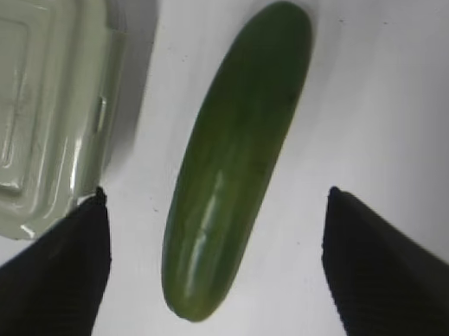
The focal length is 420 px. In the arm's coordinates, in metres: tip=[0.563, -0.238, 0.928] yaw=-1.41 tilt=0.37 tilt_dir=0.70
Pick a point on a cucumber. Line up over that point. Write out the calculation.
Cucumber: pixel (240, 158)
Going straight down, the gripper lands at: (250, 160)
Gap right in the image ~ -0.005 m
Gap up in the image ~ 0.001 m
Image right, in the arm's axes = (cos(yaw), sin(yaw)) = (cos(-1.41), sin(-1.41)) = (0.160, -0.987)
Image up, in the arm's axes = (-sin(yaw), cos(yaw)) = (0.987, 0.160)
Move = gap right * image right + gap up * image up = -0.005 * (0.160, -0.987) + 0.001 * (0.987, 0.160) = (0.000, 0.005) m
Target = tip + move = (0.563, -0.238) + (0.000, 0.005) = (0.563, -0.233) m
Distance to move = sqrt(0.000**2 + 0.005**2) = 0.005 m
Lined up already (within 0.02 m)? 0.005 < 0.02, so yes
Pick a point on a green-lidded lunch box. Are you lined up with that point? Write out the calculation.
Green-lidded lunch box: pixel (24, 89)
Going straight down, the gripper lands at: (250, 160)
Gap right in the image ~ -0.115 m
Gap up in the image ~ 0.037 m
Image right, in the arm's axes = (cos(yaw), sin(yaw)) = (cos(-1.41), sin(-1.41)) = (0.160, -0.987)
Image up, in the arm's axes = (-sin(yaw), cos(yaw)) = (0.987, 0.160)
Move = gap right * image right + gap up * image up = -0.115 * (0.160, -0.987) + 0.037 * (0.987, 0.160) = (0.018, 0.119) m
Target = tip + move = (0.563, -0.238) + (0.018, 0.119) = (0.581, -0.119) m
Distance to move = sqrt(0.018**2 + 0.119**2) = 0.120 m
Lined up (within 0.02 m)? 0.120 >= 0.02, so no
